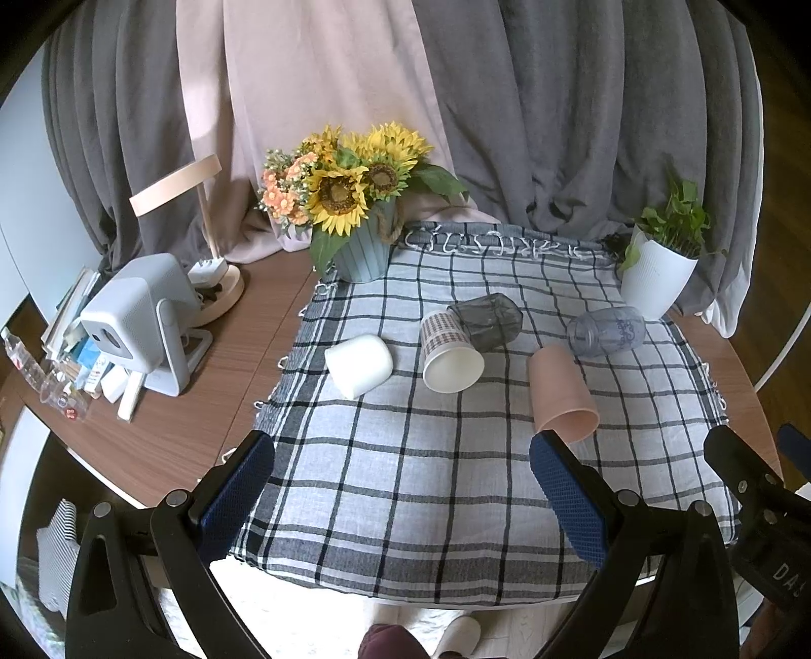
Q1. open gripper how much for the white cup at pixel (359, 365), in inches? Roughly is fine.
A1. 3 inches

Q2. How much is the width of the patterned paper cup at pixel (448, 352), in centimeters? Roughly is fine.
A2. 6 centimeters

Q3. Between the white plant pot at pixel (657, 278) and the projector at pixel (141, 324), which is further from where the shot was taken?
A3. the white plant pot

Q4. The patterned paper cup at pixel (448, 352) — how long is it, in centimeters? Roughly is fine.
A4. 11 centimeters

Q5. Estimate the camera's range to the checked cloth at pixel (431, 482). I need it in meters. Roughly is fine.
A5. 0.31 meters

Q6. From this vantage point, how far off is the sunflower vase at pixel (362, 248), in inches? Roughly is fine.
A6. 20 inches

